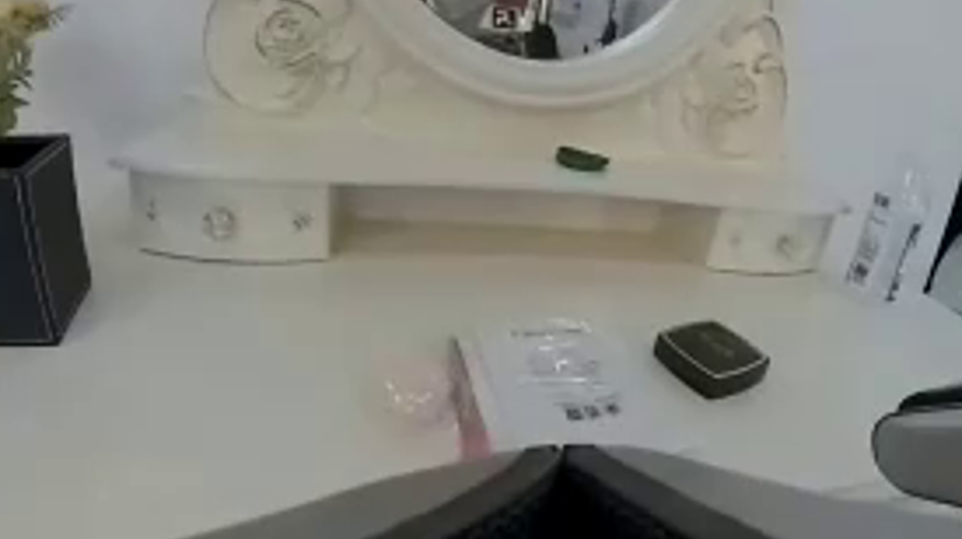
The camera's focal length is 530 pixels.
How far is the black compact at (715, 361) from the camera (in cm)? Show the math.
Physical size: about 7.5 cm
Edges: (666, 329), (753, 387)
Size in the image = sqrt((753 - 666)^2 + (387 - 329)^2) = 105 px
Distance = focal length * physical size / size in the image = 530 * 7.5 / 105 = 37.9 cm
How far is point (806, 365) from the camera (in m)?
0.40
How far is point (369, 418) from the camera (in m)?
0.28
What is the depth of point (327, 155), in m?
0.44
